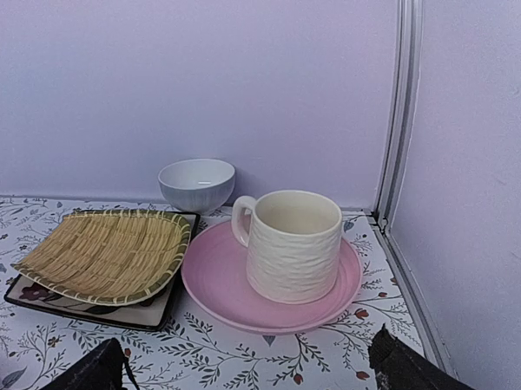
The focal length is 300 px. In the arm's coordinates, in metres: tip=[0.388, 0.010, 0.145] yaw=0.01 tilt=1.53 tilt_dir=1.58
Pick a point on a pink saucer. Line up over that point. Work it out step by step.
Pink saucer: at (213, 269)
Where the gripper would land: below the picture
Gap right in the picture ≈ -0.039 m
Gap up in the picture ≈ 0.201 m
Picture right, in the arm's axes = (cos(yaw), sin(yaw)) = (cos(0.01), sin(0.01)) = (1.000, 0.010)
Picture up, in the arm's axes = (-sin(yaw), cos(yaw)) = (-0.010, 1.000)
Move = gap right * picture right + gap up * picture up = -0.039 * (1.000, 0.010) + 0.201 * (-0.010, 1.000) = (-0.041, 0.201) m
New position = tip + move = (0.388, 0.010) + (-0.041, 0.201) = (0.347, 0.211) m
Distance to move = sqrt((-0.041)^2 + 0.201^2) = 0.205 m
Already lined up (within 0.02 m)? 0.205 >= 0.02, so no
